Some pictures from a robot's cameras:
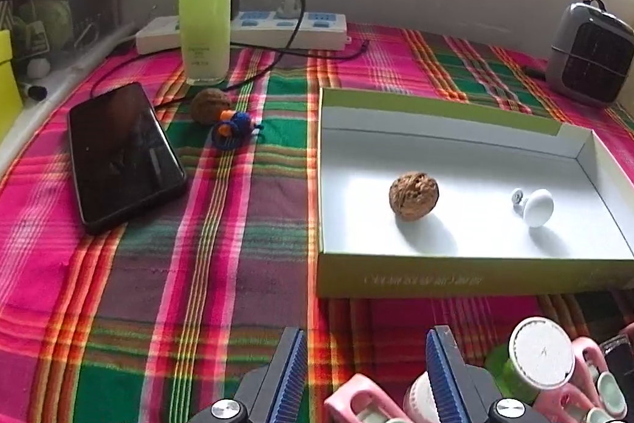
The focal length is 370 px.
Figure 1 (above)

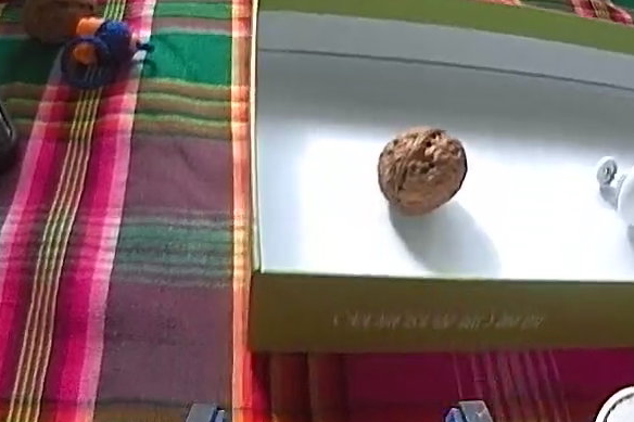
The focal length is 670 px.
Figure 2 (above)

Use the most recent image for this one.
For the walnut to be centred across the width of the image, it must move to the left.
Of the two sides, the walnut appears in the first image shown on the right.
